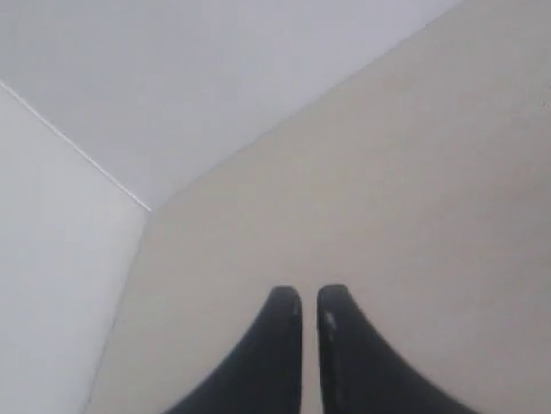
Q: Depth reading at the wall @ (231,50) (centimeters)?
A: ~65.8 centimetres
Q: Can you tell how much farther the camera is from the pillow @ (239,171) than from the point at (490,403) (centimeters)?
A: no pillow in this image
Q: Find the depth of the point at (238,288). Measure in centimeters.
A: ~50.9 centimetres
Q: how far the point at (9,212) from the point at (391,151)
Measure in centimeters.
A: ~40.8 centimetres
